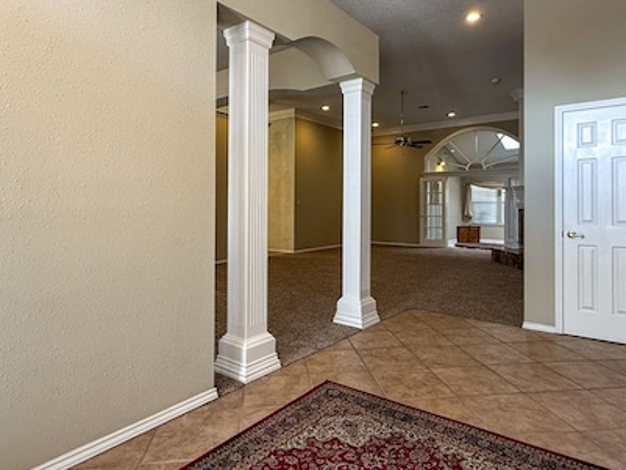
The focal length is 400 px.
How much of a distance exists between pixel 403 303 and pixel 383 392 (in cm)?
233

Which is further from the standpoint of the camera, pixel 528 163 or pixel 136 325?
pixel 528 163

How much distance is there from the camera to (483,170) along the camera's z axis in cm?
1063

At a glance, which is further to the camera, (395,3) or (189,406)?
(395,3)

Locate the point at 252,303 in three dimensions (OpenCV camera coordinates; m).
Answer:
(-0.40, 0.44, 2.69)

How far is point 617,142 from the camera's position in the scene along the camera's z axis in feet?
10.3

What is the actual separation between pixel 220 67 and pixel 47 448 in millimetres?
4837

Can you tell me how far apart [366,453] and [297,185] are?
304 inches

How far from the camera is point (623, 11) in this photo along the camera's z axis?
3.02 metres

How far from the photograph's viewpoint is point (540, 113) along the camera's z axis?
343 cm

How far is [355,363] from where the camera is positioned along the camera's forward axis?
9.62ft

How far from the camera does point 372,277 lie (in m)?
6.46

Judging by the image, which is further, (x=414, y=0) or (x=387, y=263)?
(x=387, y=263)

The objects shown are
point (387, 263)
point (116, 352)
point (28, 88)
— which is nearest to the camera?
point (28, 88)

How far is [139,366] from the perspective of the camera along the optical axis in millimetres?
2004

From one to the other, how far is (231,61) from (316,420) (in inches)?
88.5

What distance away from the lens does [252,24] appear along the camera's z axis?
8.29ft

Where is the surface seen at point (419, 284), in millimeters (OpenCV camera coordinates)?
(1523, 679, 5829)

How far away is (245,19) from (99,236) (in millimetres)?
1640

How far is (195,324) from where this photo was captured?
7.40 ft

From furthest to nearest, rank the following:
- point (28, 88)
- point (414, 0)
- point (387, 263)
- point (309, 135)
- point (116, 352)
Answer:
point (309, 135) → point (387, 263) → point (414, 0) → point (116, 352) → point (28, 88)

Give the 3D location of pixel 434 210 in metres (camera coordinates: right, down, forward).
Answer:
(3.38, -0.76, 11.09)

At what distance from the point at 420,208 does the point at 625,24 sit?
8077 millimetres
